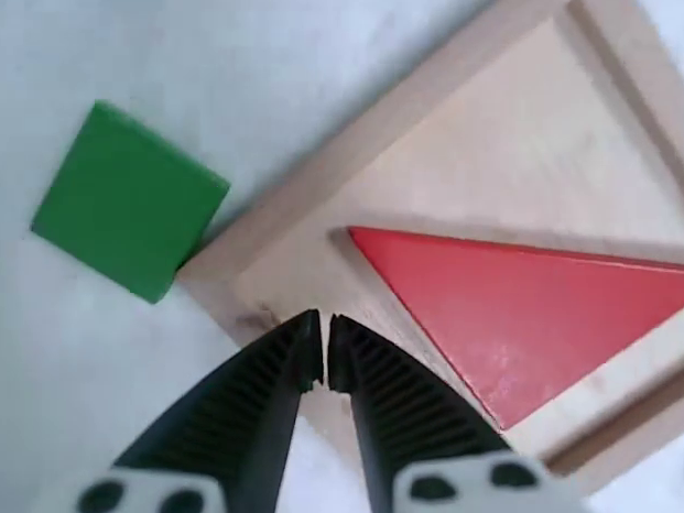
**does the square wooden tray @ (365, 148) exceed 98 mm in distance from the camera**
yes

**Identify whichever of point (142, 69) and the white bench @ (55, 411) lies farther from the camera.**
the white bench @ (55, 411)

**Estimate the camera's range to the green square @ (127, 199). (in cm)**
approximately 12.7 cm

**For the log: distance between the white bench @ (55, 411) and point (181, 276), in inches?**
approximately 2.2 in

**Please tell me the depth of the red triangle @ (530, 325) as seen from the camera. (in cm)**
approximately 13.3 cm

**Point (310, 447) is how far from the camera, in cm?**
approximately 14.5 cm

